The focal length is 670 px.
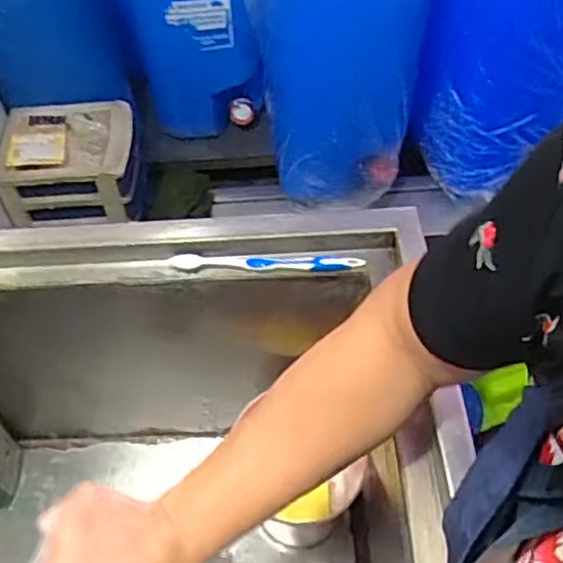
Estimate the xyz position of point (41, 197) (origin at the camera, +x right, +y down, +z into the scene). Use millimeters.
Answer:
(-298, -105, 805)

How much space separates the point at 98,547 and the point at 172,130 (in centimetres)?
66.8

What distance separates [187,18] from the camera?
32.21 inches

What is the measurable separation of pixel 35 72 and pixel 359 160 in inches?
16.75

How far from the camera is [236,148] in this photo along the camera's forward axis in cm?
99.1

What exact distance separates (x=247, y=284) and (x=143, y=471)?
398mm

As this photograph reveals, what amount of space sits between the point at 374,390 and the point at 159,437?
56.1 centimetres

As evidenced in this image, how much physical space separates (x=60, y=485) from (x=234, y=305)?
1.351 feet

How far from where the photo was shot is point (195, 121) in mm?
953

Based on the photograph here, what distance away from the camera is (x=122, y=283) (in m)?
0.628

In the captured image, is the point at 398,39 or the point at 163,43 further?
the point at 163,43

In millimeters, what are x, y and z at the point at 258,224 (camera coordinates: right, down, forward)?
(-22, -54, 619)

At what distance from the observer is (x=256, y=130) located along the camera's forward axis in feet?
3.279

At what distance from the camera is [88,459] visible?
2.990 feet

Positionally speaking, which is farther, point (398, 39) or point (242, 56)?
point (242, 56)

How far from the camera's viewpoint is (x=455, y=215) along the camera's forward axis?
0.955 metres

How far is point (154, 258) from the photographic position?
620 millimetres

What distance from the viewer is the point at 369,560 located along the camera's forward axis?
84.3 centimetres

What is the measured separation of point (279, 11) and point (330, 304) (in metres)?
0.354

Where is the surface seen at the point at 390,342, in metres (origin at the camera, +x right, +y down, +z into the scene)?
(0.068, 0.038, 0.431)

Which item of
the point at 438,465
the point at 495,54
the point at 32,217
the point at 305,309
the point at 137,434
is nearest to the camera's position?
the point at 438,465

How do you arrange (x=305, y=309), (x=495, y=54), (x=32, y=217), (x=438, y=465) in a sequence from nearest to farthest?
1. (x=438, y=465)
2. (x=305, y=309)
3. (x=495, y=54)
4. (x=32, y=217)
